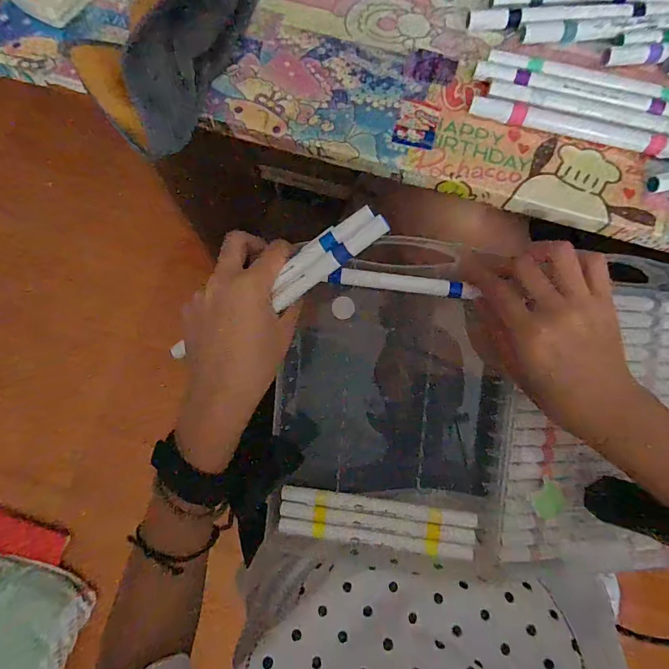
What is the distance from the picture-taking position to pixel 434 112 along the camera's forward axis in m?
0.295

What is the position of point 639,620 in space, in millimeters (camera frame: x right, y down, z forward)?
(301, 283, 395)

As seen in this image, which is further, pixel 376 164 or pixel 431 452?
pixel 431 452

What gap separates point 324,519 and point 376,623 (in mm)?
82

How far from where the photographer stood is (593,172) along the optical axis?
0.284 m

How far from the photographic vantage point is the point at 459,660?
11.15 inches

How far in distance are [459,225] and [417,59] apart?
0.129m

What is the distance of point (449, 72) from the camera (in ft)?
0.995

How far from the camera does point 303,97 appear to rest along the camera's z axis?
29.8cm

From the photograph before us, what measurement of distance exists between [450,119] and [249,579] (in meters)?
0.401

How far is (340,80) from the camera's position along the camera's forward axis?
301 millimetres

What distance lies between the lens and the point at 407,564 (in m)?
0.328

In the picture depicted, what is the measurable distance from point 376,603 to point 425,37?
0.440 metres

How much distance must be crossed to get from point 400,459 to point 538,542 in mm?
133

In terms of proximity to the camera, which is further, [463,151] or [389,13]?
[389,13]

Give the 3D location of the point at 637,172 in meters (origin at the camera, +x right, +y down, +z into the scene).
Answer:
(0.215, -0.115, 0.284)

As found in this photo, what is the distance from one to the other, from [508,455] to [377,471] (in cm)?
10.7

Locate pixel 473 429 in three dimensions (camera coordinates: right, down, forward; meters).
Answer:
(0.115, 0.079, 0.331)

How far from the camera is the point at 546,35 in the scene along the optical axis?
1.003ft

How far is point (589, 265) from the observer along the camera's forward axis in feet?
0.843
